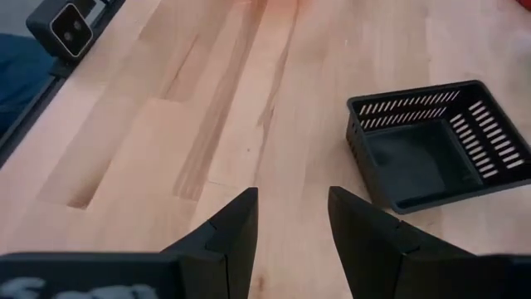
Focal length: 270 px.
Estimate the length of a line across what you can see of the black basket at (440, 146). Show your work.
True size ≈ 14.7 cm
Edge pixels: (357, 160), (512, 123)
Apparent size = √((512 - 357)² + (160 - 123)²) = 159 px
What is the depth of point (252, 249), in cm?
9.0
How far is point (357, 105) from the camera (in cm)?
25.0
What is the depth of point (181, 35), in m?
0.336
